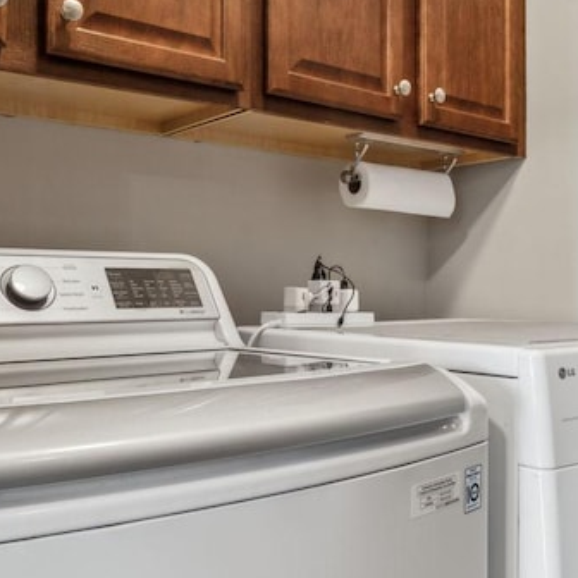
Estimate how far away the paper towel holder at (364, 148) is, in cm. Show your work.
Endpoints: (352, 148), (455, 169)
Real size ~ 25.0 cm
Apparent size = sqrt((455 - 352)**2 + (169 - 148)**2) = 105 px
Focal length ~ 800 px
Distance from the camera = focal length * real size / apparent size = 800 * 25.0 / 105 = 190.5 cm
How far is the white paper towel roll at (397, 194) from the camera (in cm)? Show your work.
Endpoints: (338, 184), (456, 199)
Real size ~ 28.7 cm
Apparent size = sqrt((456 - 338)**2 + (199 - 184)**2) = 119 px
Distance from the camera = focal length * real size / apparent size = 800 * 28.7 / 119 = 192.9 cm
